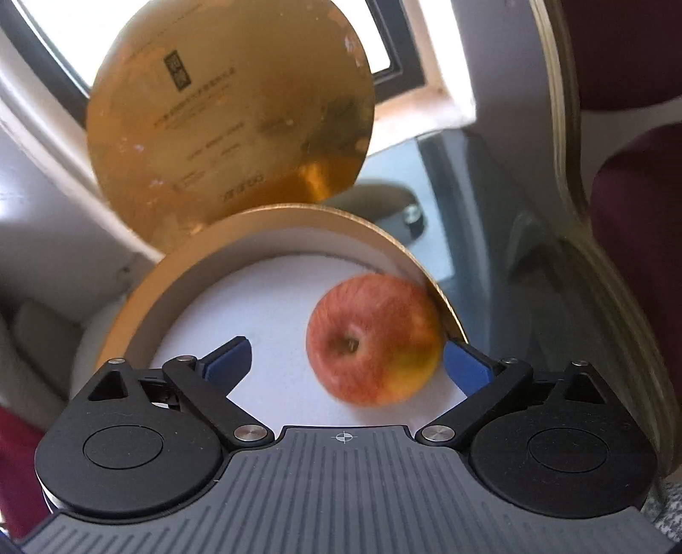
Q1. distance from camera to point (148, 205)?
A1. Approx. 301 mm

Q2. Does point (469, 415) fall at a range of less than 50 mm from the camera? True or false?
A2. False

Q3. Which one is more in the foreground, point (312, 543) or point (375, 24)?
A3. Point (312, 543)

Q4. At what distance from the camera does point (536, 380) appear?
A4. Approx. 81 mm

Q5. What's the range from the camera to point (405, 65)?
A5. Approx. 380 mm

